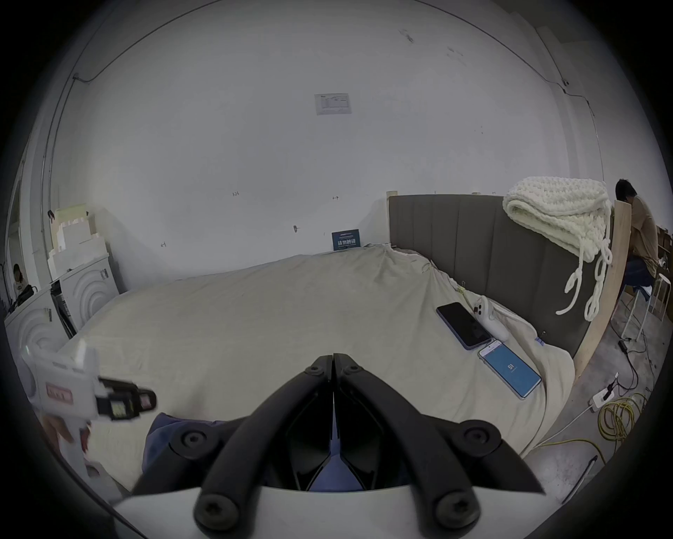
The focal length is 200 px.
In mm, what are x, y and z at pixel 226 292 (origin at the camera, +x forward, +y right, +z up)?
(782, -483, -99)

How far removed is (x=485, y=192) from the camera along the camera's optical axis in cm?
131.8

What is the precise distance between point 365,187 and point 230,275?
96.1 centimetres

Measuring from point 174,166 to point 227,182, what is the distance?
17.34 inches

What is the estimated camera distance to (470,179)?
4.149 feet

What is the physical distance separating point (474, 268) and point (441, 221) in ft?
0.732

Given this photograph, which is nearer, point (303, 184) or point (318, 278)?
point (318, 278)

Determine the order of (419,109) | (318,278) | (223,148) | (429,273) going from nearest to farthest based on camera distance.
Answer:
(429,273) < (318,278) < (223,148) < (419,109)

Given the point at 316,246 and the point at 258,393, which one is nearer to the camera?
the point at 258,393

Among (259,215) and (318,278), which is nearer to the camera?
(318,278)

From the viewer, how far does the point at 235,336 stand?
1.609 ft

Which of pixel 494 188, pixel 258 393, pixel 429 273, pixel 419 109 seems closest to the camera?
pixel 258 393

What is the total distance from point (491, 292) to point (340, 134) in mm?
1153

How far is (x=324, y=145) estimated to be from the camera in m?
1.058

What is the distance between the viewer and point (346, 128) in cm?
104.0

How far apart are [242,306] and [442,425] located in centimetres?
70.6

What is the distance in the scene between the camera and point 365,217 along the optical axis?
124.1 centimetres

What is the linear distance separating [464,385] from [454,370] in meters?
0.042

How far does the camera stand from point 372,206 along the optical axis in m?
1.226

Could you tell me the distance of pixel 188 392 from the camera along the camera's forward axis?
29.9 centimetres

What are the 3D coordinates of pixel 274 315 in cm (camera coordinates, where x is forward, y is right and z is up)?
(57.9, -18.9, -13.8)

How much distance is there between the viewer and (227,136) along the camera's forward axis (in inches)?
36.51

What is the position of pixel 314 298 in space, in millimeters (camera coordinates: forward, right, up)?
(657, -73, -94)
